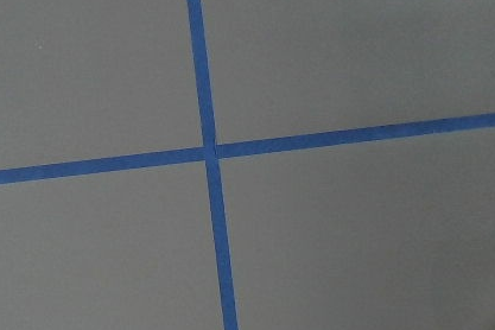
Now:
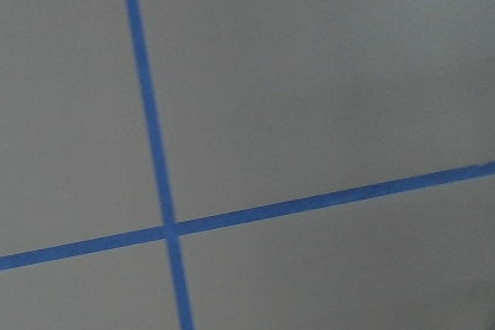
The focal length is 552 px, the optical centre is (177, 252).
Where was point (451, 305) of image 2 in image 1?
[494, 252]
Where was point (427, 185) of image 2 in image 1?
[483, 126]
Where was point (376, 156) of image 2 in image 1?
[434, 90]
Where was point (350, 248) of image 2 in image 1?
[397, 185]
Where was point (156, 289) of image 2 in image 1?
[190, 212]
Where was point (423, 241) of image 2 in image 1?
[472, 184]
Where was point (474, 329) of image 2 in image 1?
out of view
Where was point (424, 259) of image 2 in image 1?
[471, 202]
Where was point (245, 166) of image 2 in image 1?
[294, 90]
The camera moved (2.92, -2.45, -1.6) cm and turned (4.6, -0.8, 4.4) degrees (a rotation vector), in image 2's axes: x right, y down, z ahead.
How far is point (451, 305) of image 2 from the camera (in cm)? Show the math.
In image 1: (494, 252)
Lens distortion: small
Corrected for the turn = (494, 252) rotated by (-4.6, 0.8, -4.4) degrees = (506, 272)
Shift in x = 506 − 451 = 55 px
Pixels from centre = 506 − 177 = 329 px
Depth = (focal length × move right − pixels from centre × move ahead) ÷ shift = (552 × 2.92 − 329 × (-1.6)) ÷ 55 = (1611.84 − (-526.4)) ÷ 55 = 2138.24 ÷ 55 = 38.9 cm
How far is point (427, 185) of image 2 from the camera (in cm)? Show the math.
In image 1: (483, 126)
Lens distortion: small
Corrected for the turn = (483, 126) rotated by (-4.6, 0.8, -4.4) degrees = (479, 148)
Shift in x = 479 − 427 = 52 px
Pixels from centre = 479 − 177 = 302 px
Depth = (focal length × move right − pixels from centre × move ahead) ÷ shift = (552 × 2.92 − 302 × (-1.6)) ÷ 52 = (1611.84 − (-483.2)) ÷ 52 = 2095.04 ÷ 52 = 40.3 cm
